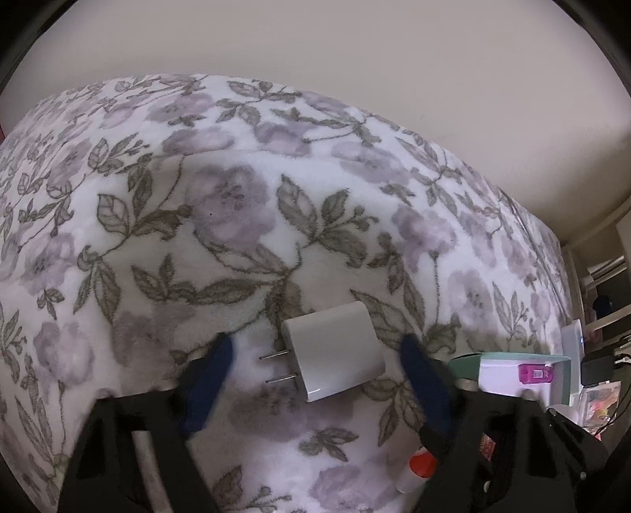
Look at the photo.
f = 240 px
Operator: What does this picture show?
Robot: A white plug-in charger lies on a floral fabric surface between the dark fingers of a gripper.
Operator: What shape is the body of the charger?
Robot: Boxy with rounded edges
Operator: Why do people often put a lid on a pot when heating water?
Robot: A lid keeps the heat in so the water boils faster.
Operator: What's the distance from my viewpoint to the floral blanket seen at (237, 205)? Say it as you would aloud.
Robot: Fifteen centimetres
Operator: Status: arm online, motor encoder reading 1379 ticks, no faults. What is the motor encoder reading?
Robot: 1379 ticks
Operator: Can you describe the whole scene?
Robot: A gripper with dark fingers and blue tips is positioned over a bed-like surface covered in white fabric with purple flowers and grey-green leaves. A white charger with two metal prongs lies between the fingers. A plain pale wall is behind, and an open box and some clutter are at the right.
Operator: Could you figure out which of the surface at (361, 215) and the surface at (289, 268) is farther away?
Robot: The surface at (361, 215)
Operator: Does the surface at (434, 171) lie farther from the camera than the surface at (249, 186)? Answer yes or no.
Robot: Yes
Operator: Which has the larger depth value, the surface at (155, 119) or the white charger seen at (333, 351)?
Robot: The surface at (155, 119)
